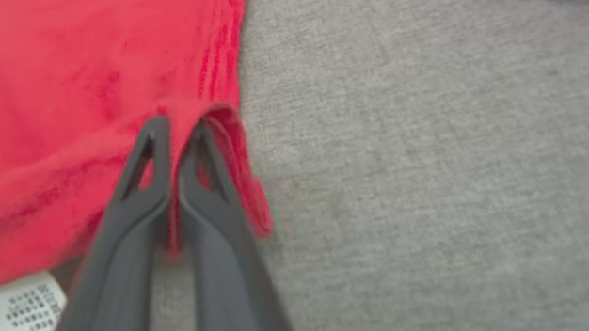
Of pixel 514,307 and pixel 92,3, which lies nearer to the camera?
pixel 514,307
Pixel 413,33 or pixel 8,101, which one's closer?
pixel 413,33
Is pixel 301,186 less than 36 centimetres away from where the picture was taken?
yes
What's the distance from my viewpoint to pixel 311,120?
about 16.9 centimetres
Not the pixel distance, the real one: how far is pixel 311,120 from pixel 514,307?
about 7.7 centimetres
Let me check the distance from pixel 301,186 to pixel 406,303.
about 4.4 centimetres
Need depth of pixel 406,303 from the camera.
about 14.1 centimetres
